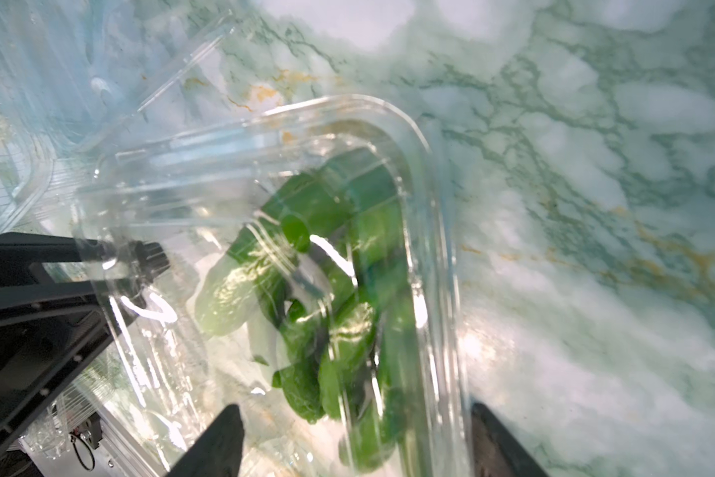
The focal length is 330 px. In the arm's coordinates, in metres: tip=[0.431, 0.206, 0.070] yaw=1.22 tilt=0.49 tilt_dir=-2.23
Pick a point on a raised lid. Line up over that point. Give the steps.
Raised lid: at (68, 96)
Where the gripper would land: (404, 322)
Error right in the picture ~ -0.235 m
Error up in the picture ~ 0.089 m
Picture right, in the arm's axes = (cos(yaw), sin(yaw)) = (cos(1.22), sin(1.22)) = (0.344, 0.939)
Picture up, in the arm's axes = (-sin(yaw), cos(yaw)) = (-0.939, 0.344)
Move = error right * picture right + error up * picture up = -0.235 * (0.344, 0.939) + 0.089 * (-0.939, 0.344) = (-0.164, -0.190) m
New position = tip + move = (0.431, 0.206) + (-0.164, -0.190) = (0.267, 0.016) m
Distance to move = sqrt((-0.164)**2 + (-0.190)**2) = 0.251 m
Lined up before moving (within 0.02 m)? 0.251 >= 0.02, so no
